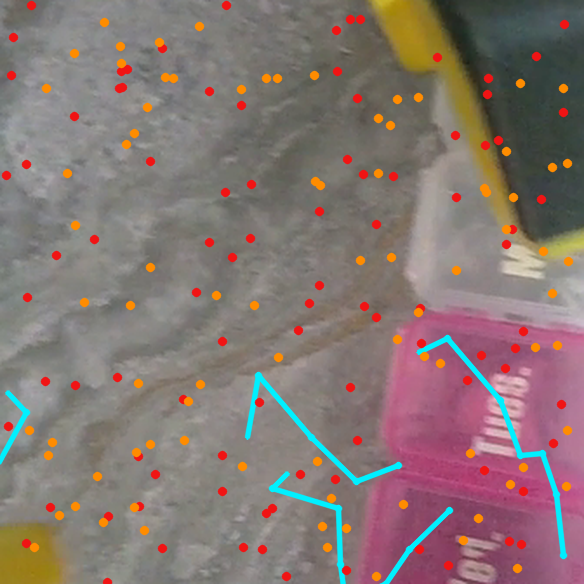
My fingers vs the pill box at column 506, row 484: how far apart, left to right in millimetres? 23 mm right
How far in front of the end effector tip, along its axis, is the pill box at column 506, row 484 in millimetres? About 26 mm
